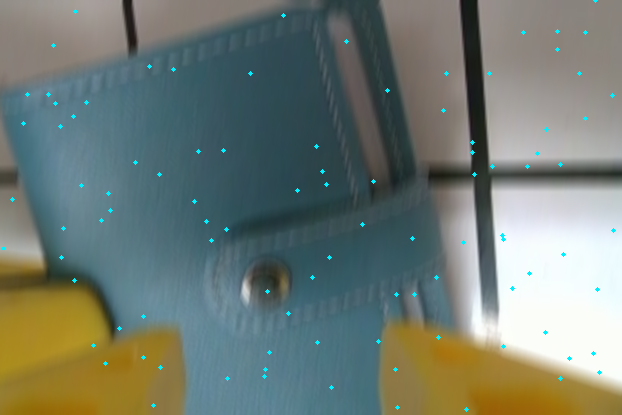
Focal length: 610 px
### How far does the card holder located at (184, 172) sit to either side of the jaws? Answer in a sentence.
The left/right displacement of the card holder located at (184, 172) relative to the tool tip is 1.9 cm left.

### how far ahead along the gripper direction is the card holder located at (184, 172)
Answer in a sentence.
Along the tool axis, the card holder located at (184, 172) sits beyond the tool tip by 3.7 cm.

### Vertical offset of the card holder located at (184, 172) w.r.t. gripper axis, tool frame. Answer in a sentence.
The gripper's vertical error to the card holder located at (184, 172), expressed in its own frame, is 1.1 cm up.

